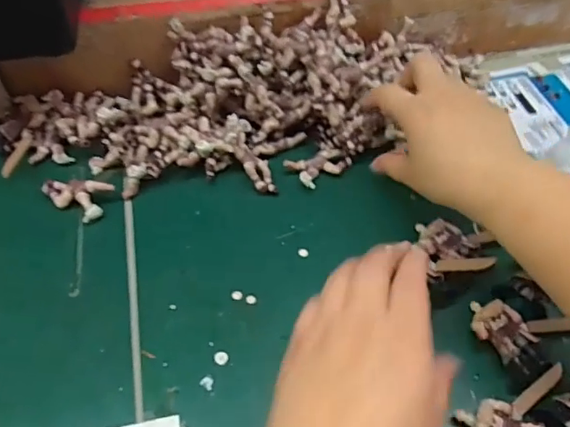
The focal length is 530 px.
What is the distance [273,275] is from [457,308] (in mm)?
134

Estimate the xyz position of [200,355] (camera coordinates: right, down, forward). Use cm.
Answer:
(-5.6, 9.5, 35.5)

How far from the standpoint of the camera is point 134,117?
0.469m

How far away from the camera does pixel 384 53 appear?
0.492 m

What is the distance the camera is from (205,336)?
0.364 metres

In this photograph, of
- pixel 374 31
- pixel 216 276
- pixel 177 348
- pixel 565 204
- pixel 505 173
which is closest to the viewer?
pixel 565 204

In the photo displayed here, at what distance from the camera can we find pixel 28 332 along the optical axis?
0.369 meters

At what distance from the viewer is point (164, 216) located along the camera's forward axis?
43.4cm

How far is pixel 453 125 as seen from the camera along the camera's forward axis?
0.338 m

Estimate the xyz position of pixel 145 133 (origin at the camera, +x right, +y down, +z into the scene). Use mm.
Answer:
(-117, -68, 455)

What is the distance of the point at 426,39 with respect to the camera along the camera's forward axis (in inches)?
21.24

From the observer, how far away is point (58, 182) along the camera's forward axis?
441 millimetres

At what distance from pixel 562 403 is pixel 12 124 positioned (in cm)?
46.5

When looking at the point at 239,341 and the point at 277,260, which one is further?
the point at 277,260

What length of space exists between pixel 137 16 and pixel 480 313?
36.6cm

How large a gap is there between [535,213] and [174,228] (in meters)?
0.267

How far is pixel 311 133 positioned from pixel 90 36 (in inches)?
8.02

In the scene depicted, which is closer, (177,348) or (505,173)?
(505,173)

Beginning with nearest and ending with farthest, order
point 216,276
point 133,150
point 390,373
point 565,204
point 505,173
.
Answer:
point 390,373, point 565,204, point 505,173, point 216,276, point 133,150

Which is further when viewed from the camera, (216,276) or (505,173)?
(216,276)

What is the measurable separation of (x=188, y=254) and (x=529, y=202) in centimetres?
24.6

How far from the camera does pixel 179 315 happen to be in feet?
1.231

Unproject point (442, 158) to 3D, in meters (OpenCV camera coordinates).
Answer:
(0.104, -0.036, 0.342)
